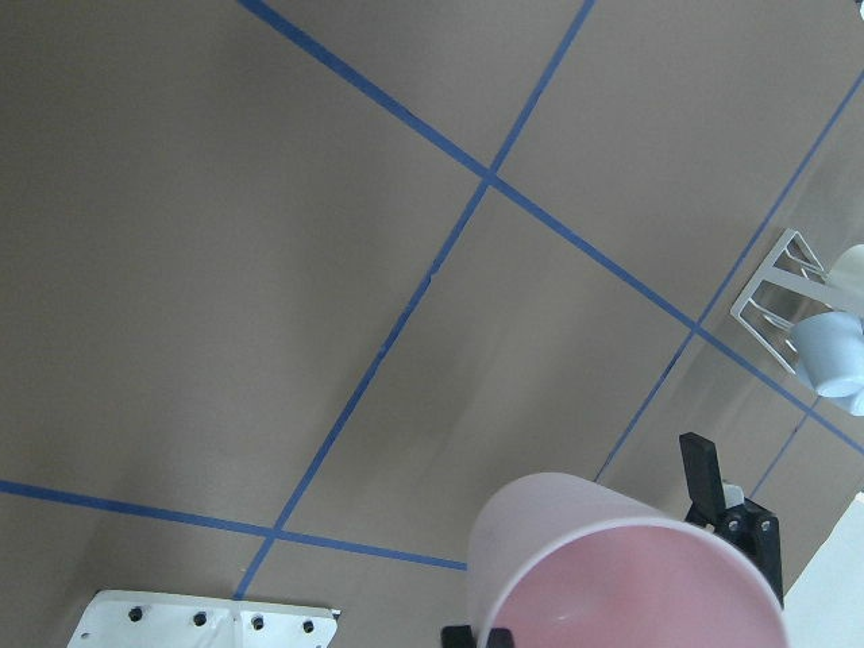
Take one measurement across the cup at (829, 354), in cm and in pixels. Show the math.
Actual span ~ 10.0 cm
Opposite edges: (822, 313), (837, 397)
Apparent span = sqrt((837 - 822)**2 + (397 - 313)**2) = 85 px
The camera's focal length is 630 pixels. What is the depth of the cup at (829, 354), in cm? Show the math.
Distance from the camera = focal length * actual span / apparent span = 630 * 10.0 / 85 = 74.1 cm
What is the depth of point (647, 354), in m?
0.772
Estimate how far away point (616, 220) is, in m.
0.659
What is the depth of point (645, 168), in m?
0.650
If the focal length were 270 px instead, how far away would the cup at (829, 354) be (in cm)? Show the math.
Distance from the camera = focal length * actual span / apparent span = 270 * 10.0 / 85 = 31.8 cm
